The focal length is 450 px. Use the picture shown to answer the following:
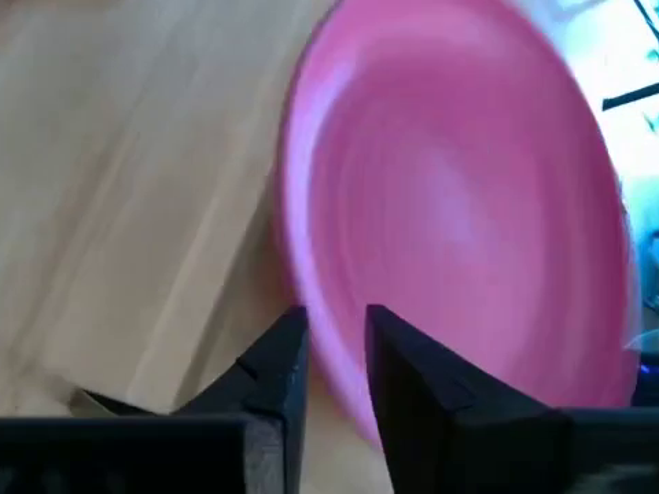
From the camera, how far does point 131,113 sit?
260mm

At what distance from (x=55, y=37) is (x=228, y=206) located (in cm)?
13.8

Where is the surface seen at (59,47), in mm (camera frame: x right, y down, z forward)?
(-152, -113, 239)

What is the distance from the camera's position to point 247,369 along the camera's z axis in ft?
0.233

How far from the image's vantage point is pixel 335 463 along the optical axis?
12.72 inches

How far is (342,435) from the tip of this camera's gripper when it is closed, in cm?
25.2

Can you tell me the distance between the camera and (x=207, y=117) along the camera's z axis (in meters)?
0.293

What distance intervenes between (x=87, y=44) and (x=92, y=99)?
0.033 meters

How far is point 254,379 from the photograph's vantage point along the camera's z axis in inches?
2.65

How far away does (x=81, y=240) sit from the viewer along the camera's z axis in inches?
9.26

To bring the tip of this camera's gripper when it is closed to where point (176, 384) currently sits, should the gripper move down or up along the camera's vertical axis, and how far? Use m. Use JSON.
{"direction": "down", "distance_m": 0.064}

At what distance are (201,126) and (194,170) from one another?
3.1cm

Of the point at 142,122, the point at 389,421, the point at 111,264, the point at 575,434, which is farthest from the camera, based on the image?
the point at 142,122

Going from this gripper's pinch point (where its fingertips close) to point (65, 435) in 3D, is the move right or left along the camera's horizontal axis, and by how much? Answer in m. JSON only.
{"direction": "left", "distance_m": 0.023}

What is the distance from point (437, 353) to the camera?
80 mm

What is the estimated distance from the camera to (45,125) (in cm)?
23.0

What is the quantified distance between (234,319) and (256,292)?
24 mm

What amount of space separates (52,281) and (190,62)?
0.164 metres

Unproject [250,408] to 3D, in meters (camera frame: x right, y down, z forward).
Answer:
(-0.011, 0.022, 0.059)

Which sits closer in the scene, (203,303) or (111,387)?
(111,387)

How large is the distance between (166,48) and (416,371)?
28.1cm

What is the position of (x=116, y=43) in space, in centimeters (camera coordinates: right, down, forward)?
(-12.9, -12.4, 25.9)

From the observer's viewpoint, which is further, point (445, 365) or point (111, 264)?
point (111, 264)

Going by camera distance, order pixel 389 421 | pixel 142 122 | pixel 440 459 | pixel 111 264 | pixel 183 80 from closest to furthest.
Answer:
pixel 440 459 → pixel 389 421 → pixel 111 264 → pixel 142 122 → pixel 183 80

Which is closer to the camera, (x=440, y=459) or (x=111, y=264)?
(x=440, y=459)

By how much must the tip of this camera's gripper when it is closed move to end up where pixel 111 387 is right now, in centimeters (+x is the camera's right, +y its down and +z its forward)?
(-12.3, 5.9, 12.7)

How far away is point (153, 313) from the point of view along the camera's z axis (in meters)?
0.255
